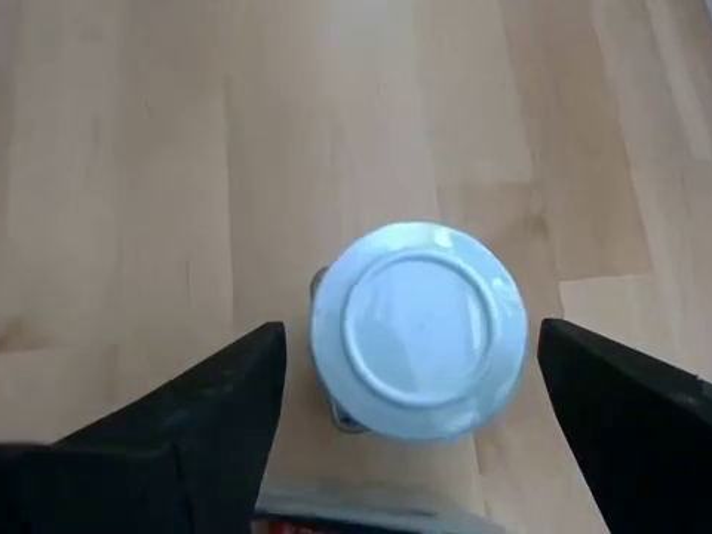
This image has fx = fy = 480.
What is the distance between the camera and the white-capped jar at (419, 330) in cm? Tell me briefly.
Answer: Maybe 9.7 cm.
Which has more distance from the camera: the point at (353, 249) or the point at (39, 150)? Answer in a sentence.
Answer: The farther one is the point at (39, 150).
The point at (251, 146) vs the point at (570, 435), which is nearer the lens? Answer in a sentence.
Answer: It's the point at (570, 435).
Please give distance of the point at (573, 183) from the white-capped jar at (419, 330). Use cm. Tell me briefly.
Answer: Somewhere around 16.5 cm.
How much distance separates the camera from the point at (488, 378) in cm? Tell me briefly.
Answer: Approximately 9.7 cm.
